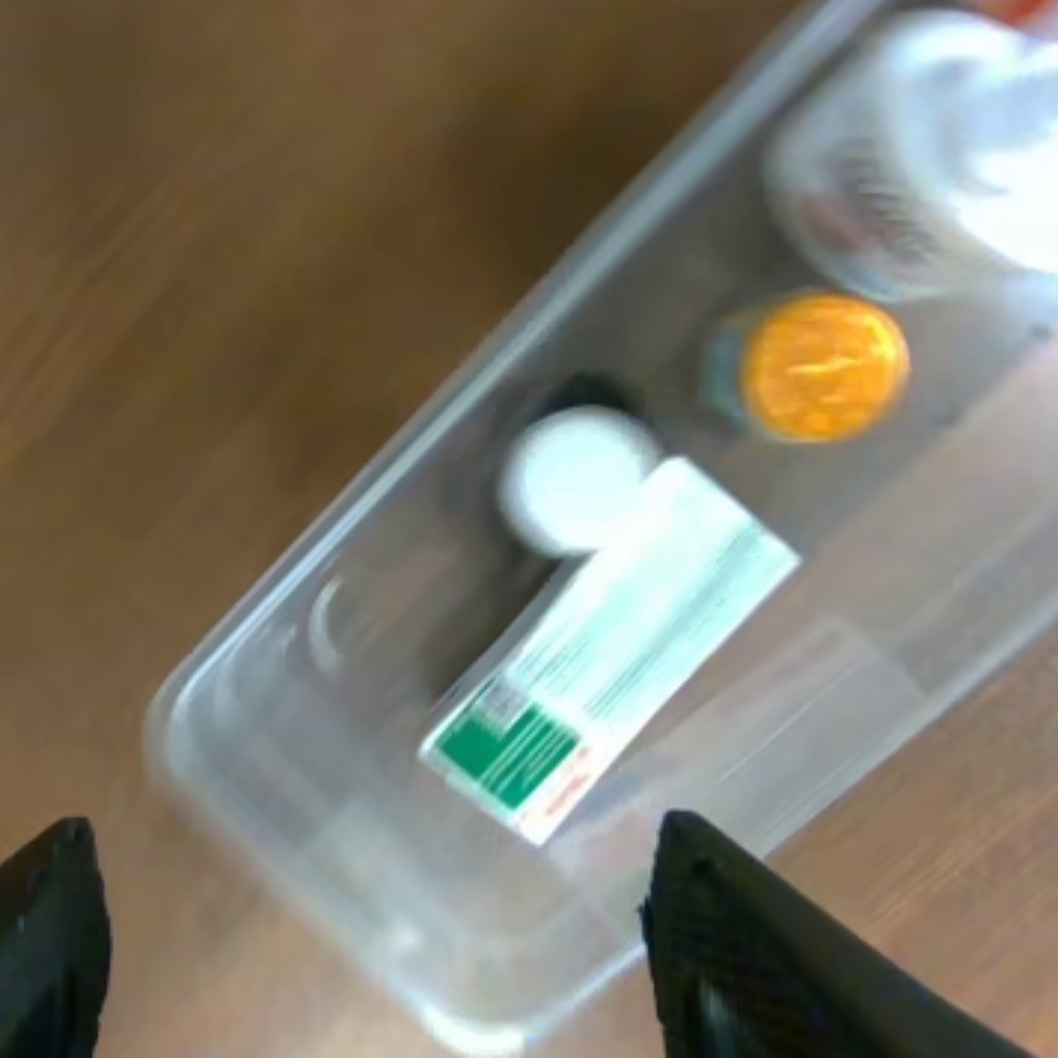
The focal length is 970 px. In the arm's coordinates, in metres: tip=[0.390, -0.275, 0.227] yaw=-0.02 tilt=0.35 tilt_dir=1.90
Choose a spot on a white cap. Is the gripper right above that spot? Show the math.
White cap: at (583, 459)
Going straight down, the gripper lands at: (468, 537)
Error right in the picture ≈ 0.027 m
Error up in the picture ≈ 0.034 m
Picture right, in the arm's axes = (cos(yaw), sin(yaw)) = (cos(-0.02), sin(-0.02)) = (1.000, -0.020)
Picture up, in the arm's axes = (-sin(yaw), cos(yaw)) = (0.020, 1.000)
Move = error right · picture right + error up · picture up = 0.027 · (1.000, -0.020) + 0.034 · (0.020, 1.000) = (0.028, 0.033) m
Goal = tip + move = (0.390, -0.275) + (0.028, 0.033) = (0.418, -0.242) m
Distance to move = √(0.028² + 0.033²) = 0.043 m
Lined up (within 0.02 m)? 0.043 ≥ 0.02, so no
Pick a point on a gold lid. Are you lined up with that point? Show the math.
Gold lid: at (821, 361)
Going straight down, the gripper lands at: (468, 537)
Error right in the picture ≈ 0.092 m
Error up in the picture ≈ 0.057 m
Picture right, in the arm's axes = (cos(yaw), sin(yaw)) = (cos(-0.02), sin(-0.02)) = (1.000, -0.020)
Picture up, in the arm's axes = (-sin(yaw), cos(yaw)) = (0.020, 1.000)
Move = error right · picture right + error up · picture up = 0.092 · (1.000, -0.020) + 0.057 · (0.020, 1.000) = (0.093, 0.055) m
Goal = tip + move = (0.390, -0.275) + (0.093, 0.055) = (0.483, -0.220) m
Distance to move = √(0.093² + 0.055²) = 0.108 m
Lined up (within 0.02 m)? 0.108 ≥ 0.02, so no
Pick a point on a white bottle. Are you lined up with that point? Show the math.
White bottle: at (949, 185)
Going straight down, the gripper lands at: (468, 537)
Error right in the picture ≈ 0.100 m
Error up in the picture ≈ 0.091 m
Picture right, in the arm's axes = (cos(yaw), sin(yaw)) = (cos(-0.02), sin(-0.02)) = (1.000, -0.020)
Picture up, in the arm's axes = (-sin(yaw), cos(yaw)) = (0.020, 1.000)
Move = error right · picture right + error up · picture up = 0.100 · (1.000, -0.020) + 0.091 · (0.020, 1.000) = (0.102, 0.089) m
Goal = tip + move = (0.390, -0.275) + (0.102, 0.089) = (0.492, -0.186) m
Distance to move = √(0.102² + 0.089²) = 0.135 m
Lined up (within 0.02 m)? 0.135 ≥ 0.02, so no
